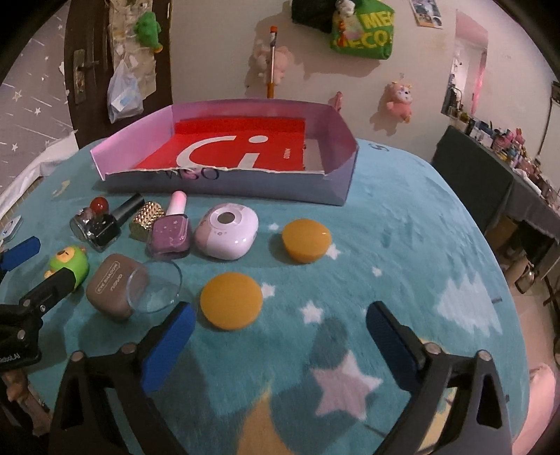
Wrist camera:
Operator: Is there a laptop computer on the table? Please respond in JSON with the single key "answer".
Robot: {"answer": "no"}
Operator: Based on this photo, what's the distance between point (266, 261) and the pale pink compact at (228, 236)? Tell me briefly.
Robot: Approximately 3.6 cm.
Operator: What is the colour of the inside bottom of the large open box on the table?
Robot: Mainly red
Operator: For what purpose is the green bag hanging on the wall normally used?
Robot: Carrying items
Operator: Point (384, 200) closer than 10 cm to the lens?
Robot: no
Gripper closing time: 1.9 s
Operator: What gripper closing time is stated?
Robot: 1.9 s
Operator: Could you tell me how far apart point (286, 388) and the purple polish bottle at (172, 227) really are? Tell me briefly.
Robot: 14.2 cm
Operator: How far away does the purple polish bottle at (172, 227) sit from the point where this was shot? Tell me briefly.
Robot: 15.7 cm from the camera.
